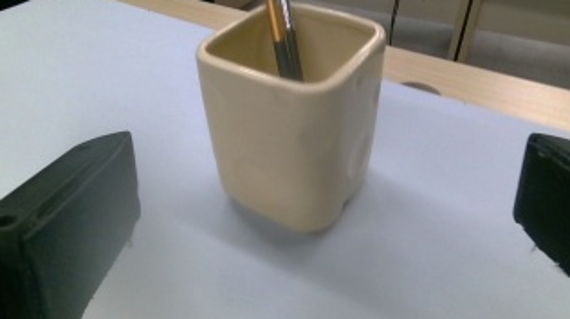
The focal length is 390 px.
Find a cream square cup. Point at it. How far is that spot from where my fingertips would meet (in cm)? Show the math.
Where the fingertips would meet: pixel (320, 142), depth: about 11.2 cm
Cream square cup: pixel (291, 128), depth: about 18.3 cm
Ahead = object depth - fingertip depth = 18.3 - 11.2 = 7.1 cm
Right of the fingertips: about -0.8 cm
Down from the fingertips: about -0.2 cm
Straight-line distance = sqrt(ahead^2 + right^2 + down^2) = sqrt(7.1^2 + (-0.8)^2 + (-0.2)^2) = 7.1 cm
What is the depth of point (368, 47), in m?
0.197
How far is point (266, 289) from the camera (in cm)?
21.4
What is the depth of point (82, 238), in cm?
6.8
